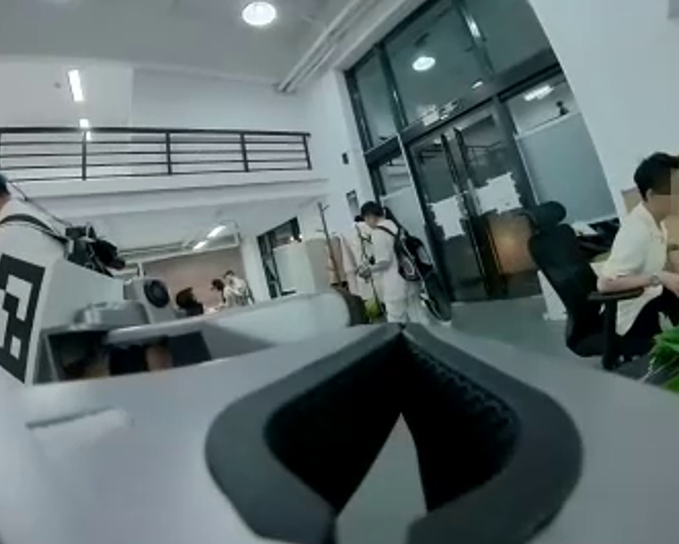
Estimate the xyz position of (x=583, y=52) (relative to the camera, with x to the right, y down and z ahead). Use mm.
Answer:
(2276, -1969, 1828)

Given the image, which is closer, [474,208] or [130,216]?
[474,208]

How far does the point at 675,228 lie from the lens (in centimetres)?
171.1

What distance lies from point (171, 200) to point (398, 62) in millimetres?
4177

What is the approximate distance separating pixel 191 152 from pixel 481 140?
454.0 cm

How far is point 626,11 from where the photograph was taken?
1.335 meters

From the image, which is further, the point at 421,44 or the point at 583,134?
the point at 421,44

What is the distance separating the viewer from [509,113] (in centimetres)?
297.6

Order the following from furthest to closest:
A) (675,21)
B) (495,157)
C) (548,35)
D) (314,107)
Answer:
(314,107) → (495,157) → (548,35) → (675,21)

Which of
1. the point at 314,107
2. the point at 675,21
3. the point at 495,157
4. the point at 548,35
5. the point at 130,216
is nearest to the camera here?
the point at 675,21

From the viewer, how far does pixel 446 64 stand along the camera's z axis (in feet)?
11.396

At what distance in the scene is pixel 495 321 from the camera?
3216 mm

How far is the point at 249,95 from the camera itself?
5.462 m

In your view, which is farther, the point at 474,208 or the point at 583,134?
the point at 474,208

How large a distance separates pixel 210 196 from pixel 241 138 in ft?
4.209

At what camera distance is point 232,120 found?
528.7cm

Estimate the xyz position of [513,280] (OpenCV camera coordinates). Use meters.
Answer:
(2.176, 0.203, 3.623)

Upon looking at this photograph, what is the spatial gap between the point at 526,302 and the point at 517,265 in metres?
0.483

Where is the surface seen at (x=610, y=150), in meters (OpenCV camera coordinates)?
(2.478, -0.974, 2.014)

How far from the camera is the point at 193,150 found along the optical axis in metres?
4.879

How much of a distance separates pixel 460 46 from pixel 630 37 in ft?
7.507

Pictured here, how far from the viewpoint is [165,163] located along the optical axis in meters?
4.646

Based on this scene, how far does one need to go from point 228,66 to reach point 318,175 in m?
2.765
